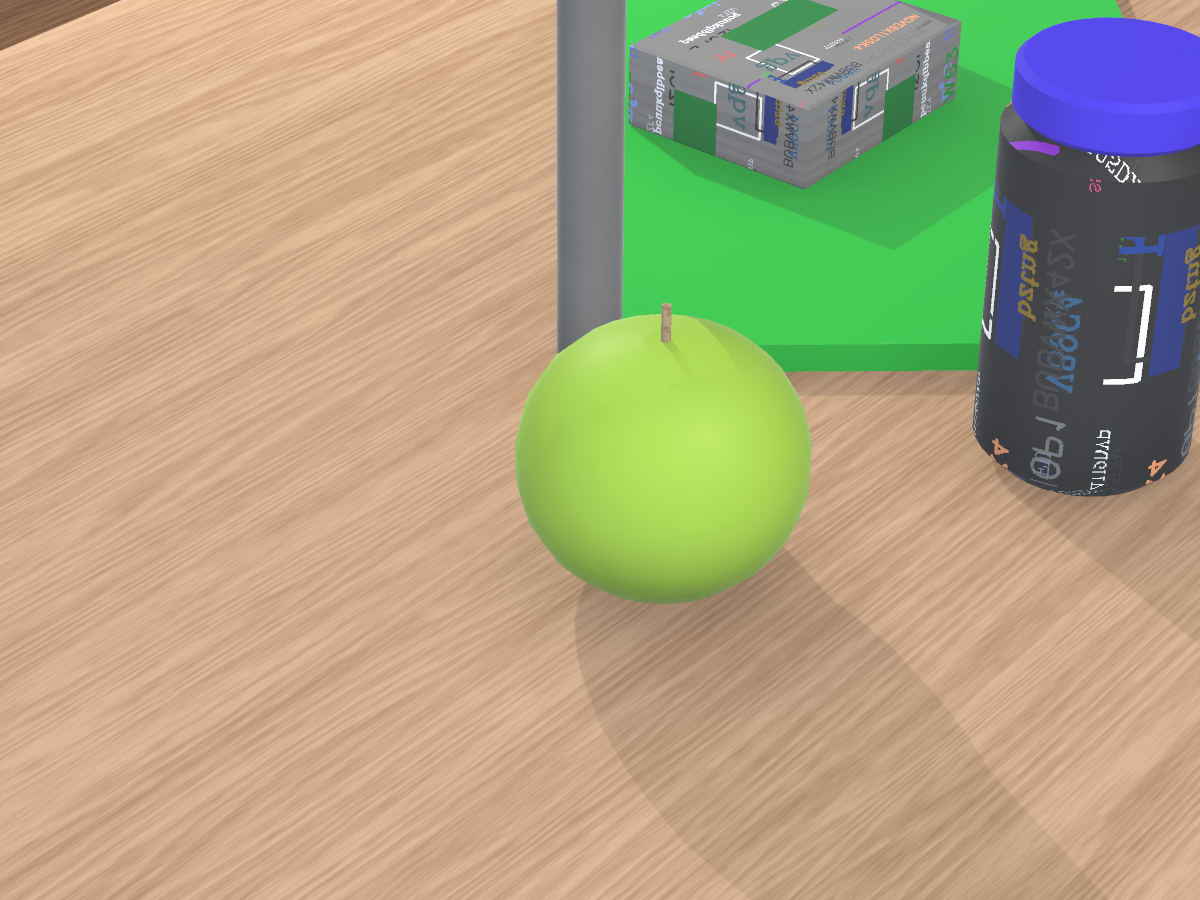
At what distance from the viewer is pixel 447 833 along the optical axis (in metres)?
0.670

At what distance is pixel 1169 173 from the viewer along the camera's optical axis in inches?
28.83

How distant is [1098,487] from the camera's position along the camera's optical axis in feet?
2.564

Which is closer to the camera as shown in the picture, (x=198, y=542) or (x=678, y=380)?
(x=678, y=380)

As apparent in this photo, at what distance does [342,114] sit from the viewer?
984 mm

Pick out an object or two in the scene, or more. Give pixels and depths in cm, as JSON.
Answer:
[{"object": "box", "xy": [793, 80], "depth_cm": 92.0}]

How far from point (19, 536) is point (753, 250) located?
0.249m

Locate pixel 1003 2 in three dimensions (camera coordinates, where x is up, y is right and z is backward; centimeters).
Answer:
(16.2, 14.6, -104.4)

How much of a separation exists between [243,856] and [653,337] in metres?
0.166

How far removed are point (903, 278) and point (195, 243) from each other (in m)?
0.223

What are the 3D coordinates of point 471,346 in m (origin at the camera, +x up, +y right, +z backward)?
(0.031, -0.038, -0.855)

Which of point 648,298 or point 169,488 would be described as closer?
point 169,488

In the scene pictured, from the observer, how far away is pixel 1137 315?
0.753 meters

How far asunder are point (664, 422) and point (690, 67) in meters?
0.254

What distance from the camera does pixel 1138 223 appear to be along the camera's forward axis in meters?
0.737

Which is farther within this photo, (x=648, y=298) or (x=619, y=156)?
(x=648, y=298)

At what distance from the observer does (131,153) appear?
95.9 cm

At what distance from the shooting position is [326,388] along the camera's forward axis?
835mm
